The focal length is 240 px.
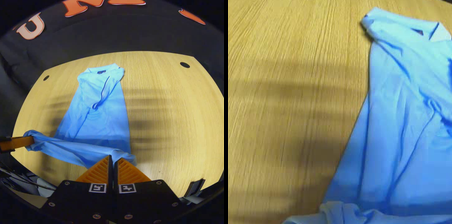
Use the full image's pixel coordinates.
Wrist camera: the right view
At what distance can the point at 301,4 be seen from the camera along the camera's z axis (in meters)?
0.345

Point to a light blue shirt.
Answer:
(424, 131)

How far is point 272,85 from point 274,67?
30 millimetres

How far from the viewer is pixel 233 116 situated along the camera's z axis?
22.1cm

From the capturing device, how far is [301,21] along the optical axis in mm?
319

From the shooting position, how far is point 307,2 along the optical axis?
1.157ft

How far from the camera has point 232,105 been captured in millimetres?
227

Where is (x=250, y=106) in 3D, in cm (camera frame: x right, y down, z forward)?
(-9.1, -0.8, 23.0)

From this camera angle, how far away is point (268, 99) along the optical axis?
0.239 metres

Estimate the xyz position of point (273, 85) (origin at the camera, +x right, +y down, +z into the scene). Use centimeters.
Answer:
(-7.2, -3.5, 25.0)

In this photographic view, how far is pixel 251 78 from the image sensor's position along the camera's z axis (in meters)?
0.249

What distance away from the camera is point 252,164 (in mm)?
198
